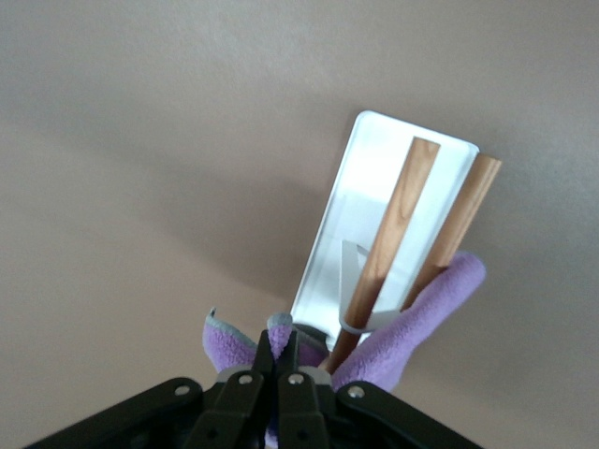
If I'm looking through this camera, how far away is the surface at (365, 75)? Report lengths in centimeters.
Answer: around 29.1 cm
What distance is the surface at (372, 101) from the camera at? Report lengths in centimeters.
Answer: around 29.7 cm
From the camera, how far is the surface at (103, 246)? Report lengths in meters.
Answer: around 0.383 m
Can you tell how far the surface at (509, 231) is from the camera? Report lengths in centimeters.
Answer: around 32.1 cm
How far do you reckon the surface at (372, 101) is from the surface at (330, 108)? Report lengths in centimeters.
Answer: around 3.4 cm
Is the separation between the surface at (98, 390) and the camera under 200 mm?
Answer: no
